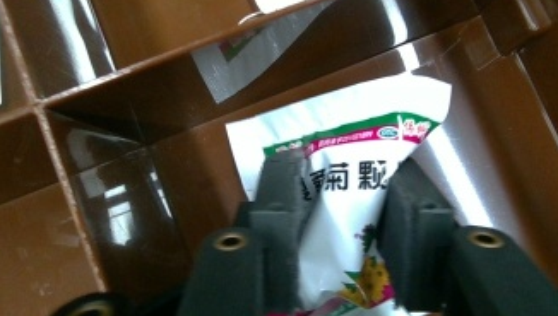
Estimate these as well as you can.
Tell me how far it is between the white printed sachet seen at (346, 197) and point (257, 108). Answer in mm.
about 51 millimetres

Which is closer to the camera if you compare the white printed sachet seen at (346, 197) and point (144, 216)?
the white printed sachet seen at (346, 197)

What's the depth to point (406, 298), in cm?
about 6.6 centimetres

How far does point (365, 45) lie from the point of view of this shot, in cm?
about 10.4 centimetres

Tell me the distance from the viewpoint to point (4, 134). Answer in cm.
about 7.4 centimetres

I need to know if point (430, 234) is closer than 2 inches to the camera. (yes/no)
no

